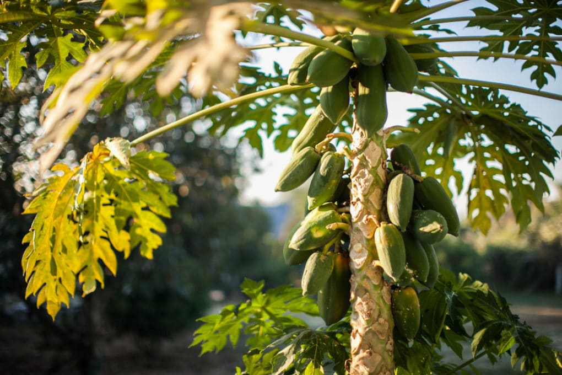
- the cluster of papayas seen at (334, 180), width
I need it in m. Round it.
- 0.4 m
- Actual length of the cluster of papayas seen at (334, 180), please. I need it in m. Round it.
- 0.8 m
- What is the maximum extent of the green papaya seen at (371, 99), in m? Round it.
- 0.2 m
- Work out how far the green papaya seen at (371, 99) is from the camera's viewpoint. I need it in m. Round it.
- 1.8 m
